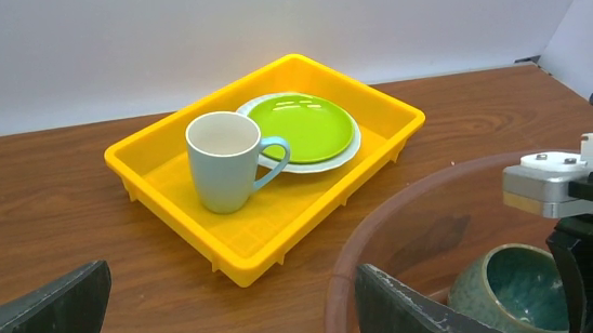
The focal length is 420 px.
Input: open gripper how much for the mug at (226,142)?
Output: approximately 3.9 in
Input: Identify the one closer to the camera: the lime-green plate or the mug at (226,142).
Output: the mug
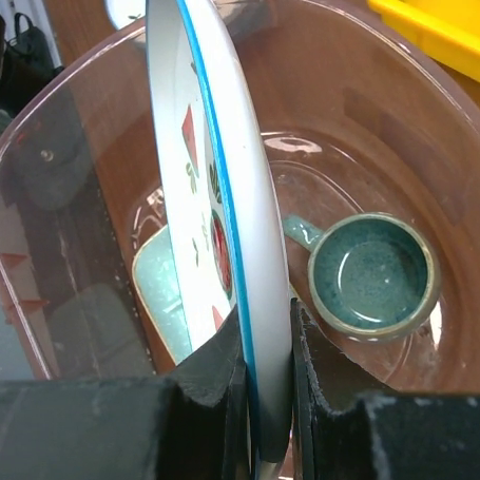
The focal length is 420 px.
Input: open gripper how much for the teal mug?
Output: approximately 3.8 in
